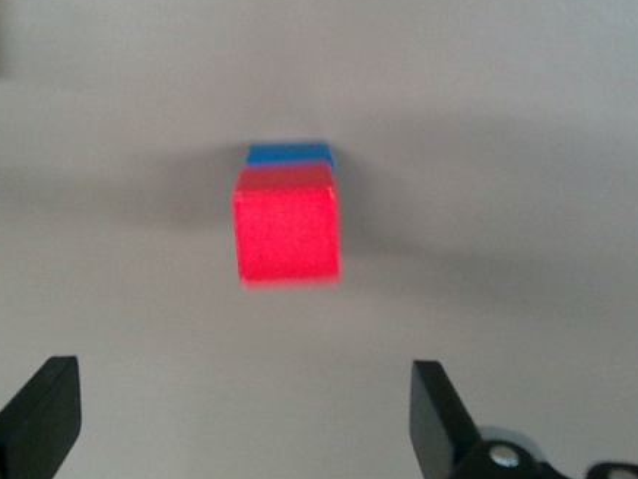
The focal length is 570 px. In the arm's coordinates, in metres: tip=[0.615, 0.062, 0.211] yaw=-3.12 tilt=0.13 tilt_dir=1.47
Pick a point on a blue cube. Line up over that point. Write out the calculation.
Blue cube: at (291, 154)
Where the gripper would land: (267, 229)
Gap right in the picture ≈ 0.012 m
Gap up in the picture ≈ 0.025 m
Picture right, in the arm's axes = (cos(yaw), sin(yaw)) = (cos(-3.12), sin(-3.12)) = (-1.000, -0.022)
Picture up, in the arm's axes = (-sin(yaw), cos(yaw)) = (0.022, -1.000)
Move = gap right × picture right + gap up × picture up = 0.012 × (-1.000, -0.022) + 0.025 × (0.022, -1.000) = (-0.011, -0.025) m
Target = tip + move = (0.615, 0.062) + (-0.011, -0.025) = (0.604, 0.037) m
Length of the move = √((-0.011)² + (-0.025)²) = 0.027 m
Lined up before the move (within 0.02 m)? 0.027 ≥ 0.02, so no
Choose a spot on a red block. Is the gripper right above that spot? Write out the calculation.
Red block: at (288, 231)
Where the gripper would land: (267, 229)
Gap right in the picture ≈ 0.010 m
Gap up in the picture ≈ -0.001 m
Picture right, in the arm's axes = (cos(yaw), sin(yaw)) = (cos(-3.12), sin(-3.12)) = (-1.000, -0.022)
Picture up, in the arm's axes = (-sin(yaw), cos(yaw)) = (0.022, -1.000)
Move = gap right × picture right + gap up × picture up = 0.010 × (-1.000, -0.022) + (-0.001) × (0.022, -1.000) = (-0.010, 0.001) m
Target = tip + move = (0.615, 0.062) + (-0.010, 0.001) = (0.605, 0.063) m
Length of the move = √((-0.010)² + 0.001²) = 0.010 m
Lined up (within 0.02 m)? 0.010 < 0.02, so yes
